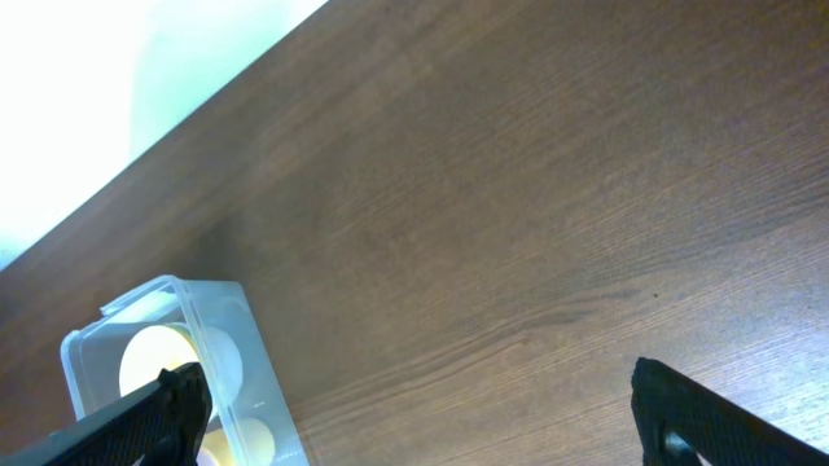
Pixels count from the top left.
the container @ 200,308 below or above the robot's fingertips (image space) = above
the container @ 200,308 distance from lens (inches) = 16.1
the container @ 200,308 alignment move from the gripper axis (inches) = left 8.2, down 6.6
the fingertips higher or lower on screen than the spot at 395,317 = lower
